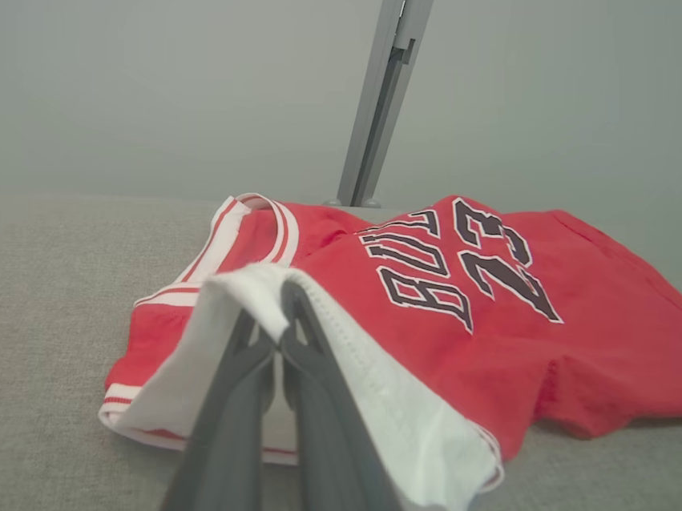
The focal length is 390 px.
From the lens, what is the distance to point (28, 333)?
18.4 cm

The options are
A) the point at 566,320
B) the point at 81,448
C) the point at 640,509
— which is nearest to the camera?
the point at 81,448

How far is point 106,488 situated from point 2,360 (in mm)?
88

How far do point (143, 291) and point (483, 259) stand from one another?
0.221 m

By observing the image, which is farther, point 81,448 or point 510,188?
point 510,188

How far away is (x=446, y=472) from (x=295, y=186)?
1.867 ft

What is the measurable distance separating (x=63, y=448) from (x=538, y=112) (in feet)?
2.499

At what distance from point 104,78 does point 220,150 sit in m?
0.185

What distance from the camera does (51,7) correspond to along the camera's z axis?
1.385 ft

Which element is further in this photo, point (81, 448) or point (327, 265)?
point (327, 265)

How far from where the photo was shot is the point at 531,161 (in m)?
0.743

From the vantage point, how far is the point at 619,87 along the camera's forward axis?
27.30 inches

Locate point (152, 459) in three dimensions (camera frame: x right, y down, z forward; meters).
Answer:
(-0.076, 0.083, 0.152)

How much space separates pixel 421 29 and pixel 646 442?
0.541 m

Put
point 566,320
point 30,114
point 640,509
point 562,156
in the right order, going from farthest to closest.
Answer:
point 562,156 > point 30,114 > point 566,320 > point 640,509

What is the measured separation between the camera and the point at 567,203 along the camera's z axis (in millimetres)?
815

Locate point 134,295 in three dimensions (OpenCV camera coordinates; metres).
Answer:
(-0.124, 0.025, 0.224)

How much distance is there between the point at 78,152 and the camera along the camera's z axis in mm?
534

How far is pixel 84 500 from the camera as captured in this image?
0.441ft

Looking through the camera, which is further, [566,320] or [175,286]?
[566,320]

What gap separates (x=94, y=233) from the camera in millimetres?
272

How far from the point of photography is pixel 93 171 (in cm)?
55.8

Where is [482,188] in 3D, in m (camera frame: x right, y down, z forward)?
(0.252, -0.122, 0.755)
